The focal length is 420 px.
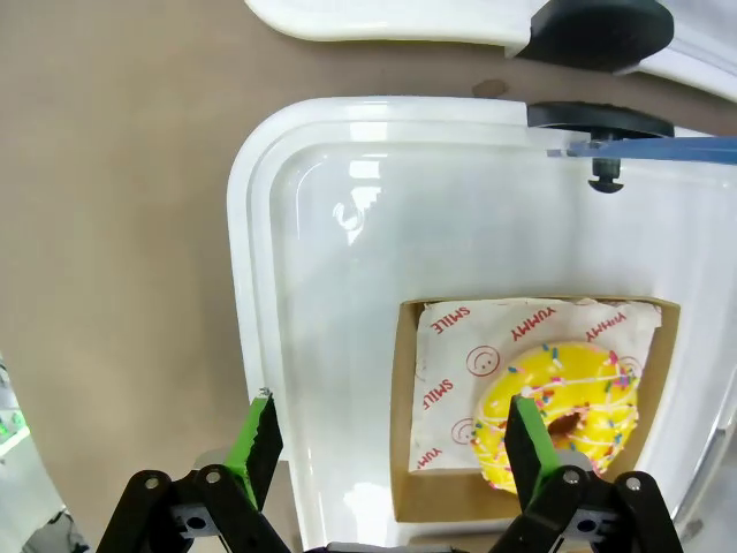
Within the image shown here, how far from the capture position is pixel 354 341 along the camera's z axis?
211mm

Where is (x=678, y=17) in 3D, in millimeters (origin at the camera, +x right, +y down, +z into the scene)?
(169, -147, 146)

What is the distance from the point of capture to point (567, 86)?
174mm

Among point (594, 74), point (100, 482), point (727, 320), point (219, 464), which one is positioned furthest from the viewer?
point (100, 482)

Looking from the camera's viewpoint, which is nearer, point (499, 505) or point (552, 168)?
point (552, 168)

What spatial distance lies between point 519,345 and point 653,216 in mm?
101

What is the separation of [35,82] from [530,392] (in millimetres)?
340

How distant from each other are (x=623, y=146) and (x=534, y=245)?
0.08 meters

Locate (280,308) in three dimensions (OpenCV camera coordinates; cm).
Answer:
(-4.3, 1.1, 19.6)

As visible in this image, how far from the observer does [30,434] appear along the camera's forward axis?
0.865 ft

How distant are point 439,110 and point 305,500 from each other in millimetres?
231

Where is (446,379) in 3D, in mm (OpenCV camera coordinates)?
(41, 50, 216)

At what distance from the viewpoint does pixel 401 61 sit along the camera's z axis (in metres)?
0.18

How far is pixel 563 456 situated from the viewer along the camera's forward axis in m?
0.10

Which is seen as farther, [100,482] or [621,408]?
[100,482]

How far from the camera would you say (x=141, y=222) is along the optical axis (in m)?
0.20

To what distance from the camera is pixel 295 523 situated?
0.869ft

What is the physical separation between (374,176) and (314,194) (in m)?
0.03

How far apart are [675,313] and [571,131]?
0.11 meters

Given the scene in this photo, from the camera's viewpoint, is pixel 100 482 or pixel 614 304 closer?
pixel 614 304

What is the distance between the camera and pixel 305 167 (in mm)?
181

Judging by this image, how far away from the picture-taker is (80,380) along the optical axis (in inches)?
9.45

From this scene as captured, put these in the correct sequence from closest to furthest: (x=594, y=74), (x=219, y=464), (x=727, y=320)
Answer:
1. (x=219, y=464)
2. (x=594, y=74)
3. (x=727, y=320)
